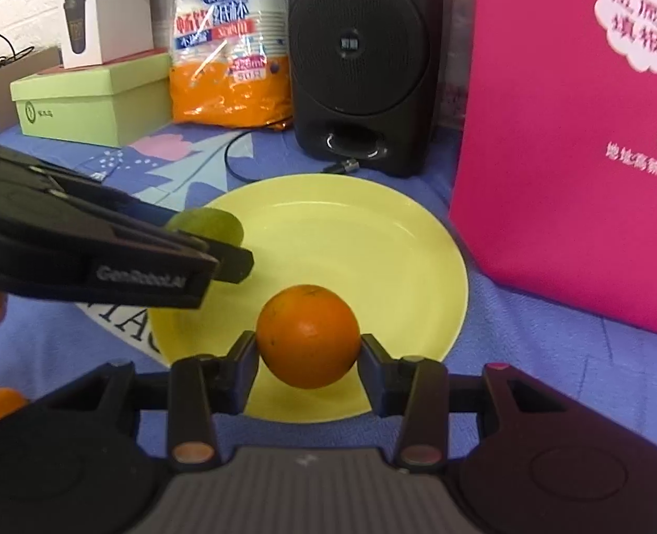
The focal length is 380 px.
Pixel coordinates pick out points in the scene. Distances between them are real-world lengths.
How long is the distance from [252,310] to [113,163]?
0.259 m

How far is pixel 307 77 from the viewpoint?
0.294 m

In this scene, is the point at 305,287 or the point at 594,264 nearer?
the point at 305,287

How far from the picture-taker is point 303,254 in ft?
0.833

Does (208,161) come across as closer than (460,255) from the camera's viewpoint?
No

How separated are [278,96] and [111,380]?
35.2 cm

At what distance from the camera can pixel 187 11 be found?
12.94 inches

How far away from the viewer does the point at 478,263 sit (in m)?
0.222

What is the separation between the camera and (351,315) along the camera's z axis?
0.136 metres

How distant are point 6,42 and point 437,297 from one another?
102.9 cm

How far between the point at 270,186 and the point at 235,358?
7.75 inches

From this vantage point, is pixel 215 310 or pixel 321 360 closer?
pixel 321 360

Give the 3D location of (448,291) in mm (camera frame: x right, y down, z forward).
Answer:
(68, 14, 213)

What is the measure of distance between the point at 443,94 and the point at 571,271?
0.256 meters

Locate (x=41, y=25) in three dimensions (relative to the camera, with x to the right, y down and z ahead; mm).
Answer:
(-565, -474, 498)

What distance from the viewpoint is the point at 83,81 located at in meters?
0.332

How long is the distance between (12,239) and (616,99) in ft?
0.920

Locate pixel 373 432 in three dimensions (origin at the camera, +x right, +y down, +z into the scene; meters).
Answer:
(0.022, 0.078, 0.171)

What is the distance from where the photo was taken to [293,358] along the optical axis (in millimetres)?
126

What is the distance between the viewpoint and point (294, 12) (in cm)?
26.4

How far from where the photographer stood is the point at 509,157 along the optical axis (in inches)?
7.51

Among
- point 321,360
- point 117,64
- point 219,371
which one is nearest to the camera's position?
point 219,371

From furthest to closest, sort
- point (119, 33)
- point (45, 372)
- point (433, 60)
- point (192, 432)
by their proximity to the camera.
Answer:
point (119, 33), point (433, 60), point (45, 372), point (192, 432)
